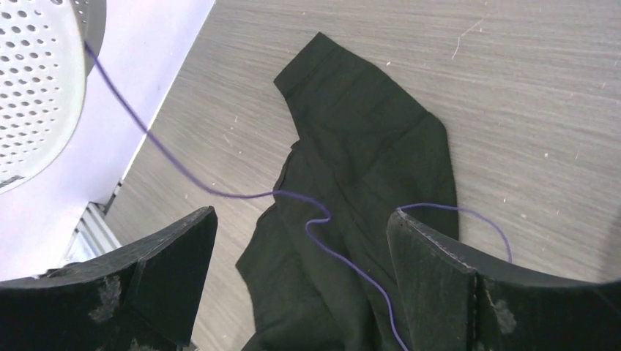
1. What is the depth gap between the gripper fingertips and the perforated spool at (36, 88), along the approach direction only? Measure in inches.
0.9
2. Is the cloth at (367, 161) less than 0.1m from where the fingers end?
No.
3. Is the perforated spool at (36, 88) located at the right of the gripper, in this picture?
No.
